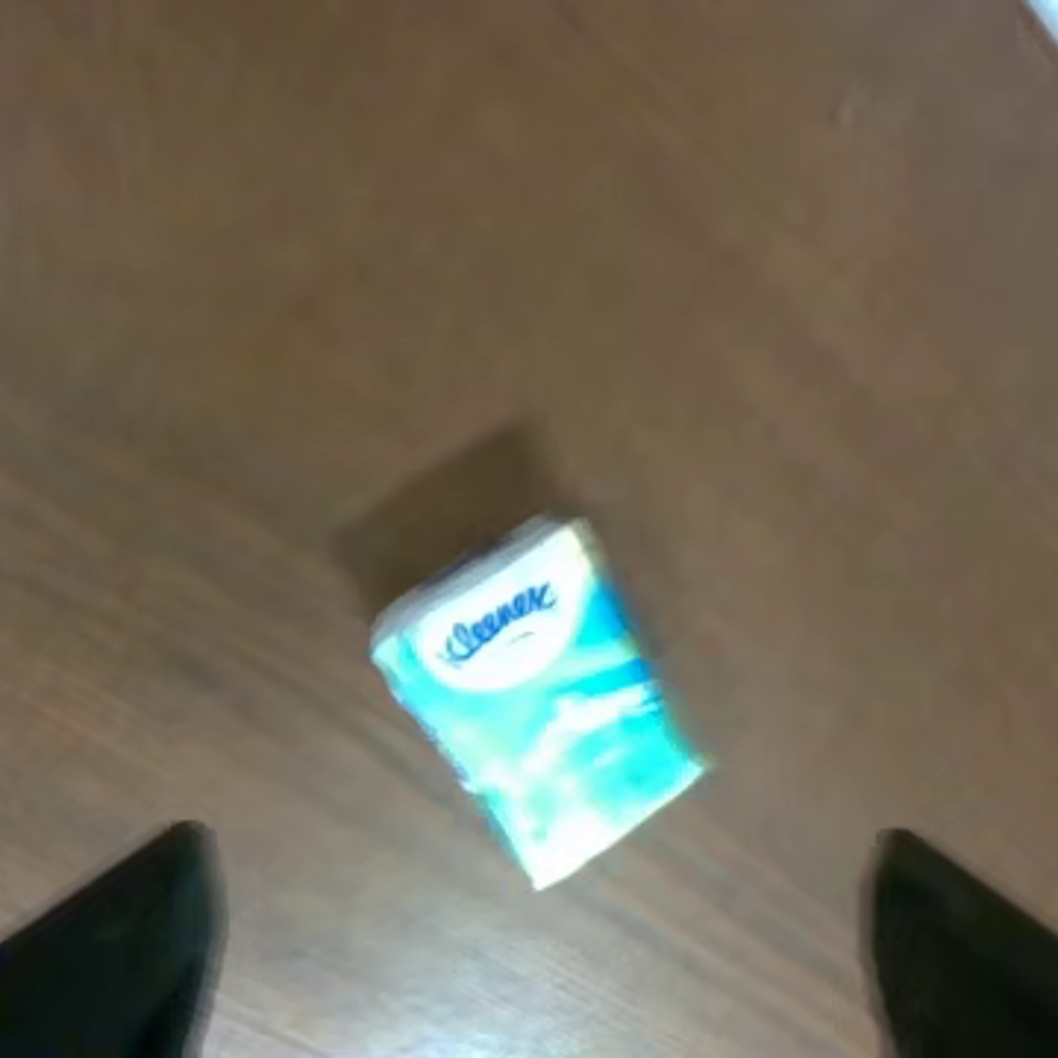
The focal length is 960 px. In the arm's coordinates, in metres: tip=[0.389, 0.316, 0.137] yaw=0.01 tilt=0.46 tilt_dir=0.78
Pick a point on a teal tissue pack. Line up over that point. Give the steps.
Teal tissue pack: at (504, 648)
Where the gripper would land: (340, 603)
Gap right in the picture ≈ 0.030 m
Gap up in the picture ≈ -0.004 m
Picture right, in the arm's axes = (cos(yaw), sin(yaw)) = (cos(0.01), sin(0.01)) = (1.000, 0.010)
Picture up, in the arm's axes = (-sin(yaw), cos(yaw)) = (-0.010, 1.000)
Move = gap right × picture right + gap up × picture up = 0.030 × (1.000, 0.010) + (-0.004) × (-0.010, 1.000) = (0.030, -0.004) m
Goal = tip + move = (0.389, 0.316) + (0.030, -0.004) = (0.419, 0.312) m
Distance to move = √(0.030² + (-0.004)²) = 0.030 m
Lined up to begin with (within 0.02 m)? 0.030 ≥ 0.02, so no
